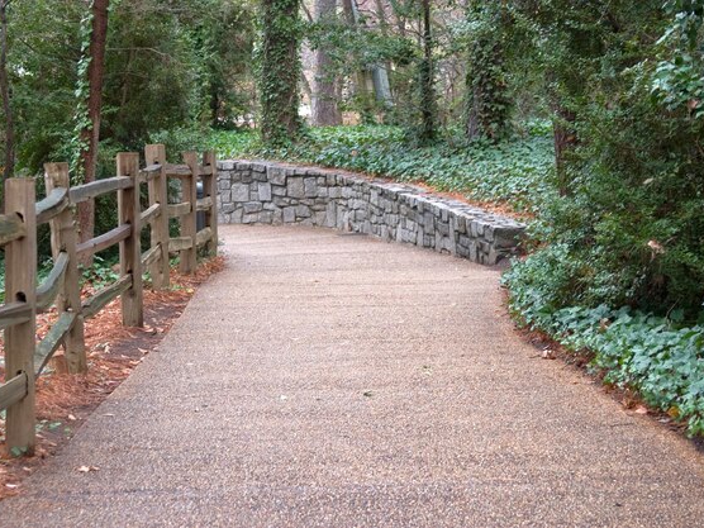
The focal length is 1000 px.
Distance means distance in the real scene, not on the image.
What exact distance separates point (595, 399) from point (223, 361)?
2758 mm

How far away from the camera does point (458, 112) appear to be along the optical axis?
21991 millimetres

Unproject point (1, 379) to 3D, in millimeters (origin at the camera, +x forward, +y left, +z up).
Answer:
(6305, 2221, -731)

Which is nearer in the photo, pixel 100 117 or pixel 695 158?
pixel 695 158

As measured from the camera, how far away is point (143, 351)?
768cm

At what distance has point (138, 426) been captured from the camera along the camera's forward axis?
552 centimetres

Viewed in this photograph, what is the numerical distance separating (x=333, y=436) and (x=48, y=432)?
5.04 feet

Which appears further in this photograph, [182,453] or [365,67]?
[365,67]

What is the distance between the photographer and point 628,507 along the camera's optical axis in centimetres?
416

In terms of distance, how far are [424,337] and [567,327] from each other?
122cm

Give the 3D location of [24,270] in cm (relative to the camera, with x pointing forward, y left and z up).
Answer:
(476, 157, -3)

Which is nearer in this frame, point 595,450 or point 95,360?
point 595,450

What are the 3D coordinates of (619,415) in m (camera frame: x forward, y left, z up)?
(5.62, -1.51, -0.85)

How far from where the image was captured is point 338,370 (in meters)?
7.00

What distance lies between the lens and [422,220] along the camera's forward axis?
15909mm

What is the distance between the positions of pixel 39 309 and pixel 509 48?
640cm

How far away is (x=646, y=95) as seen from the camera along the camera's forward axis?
680 centimetres

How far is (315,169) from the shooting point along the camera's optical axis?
21.4 metres

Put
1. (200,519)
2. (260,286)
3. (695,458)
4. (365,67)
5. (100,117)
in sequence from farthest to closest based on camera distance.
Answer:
(365,67)
(100,117)
(260,286)
(695,458)
(200,519)

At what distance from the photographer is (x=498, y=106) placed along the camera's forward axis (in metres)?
18.7

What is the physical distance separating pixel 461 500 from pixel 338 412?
65.4 inches

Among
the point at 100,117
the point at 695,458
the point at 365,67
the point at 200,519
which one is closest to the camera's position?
the point at 200,519

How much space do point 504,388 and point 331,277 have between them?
585 cm
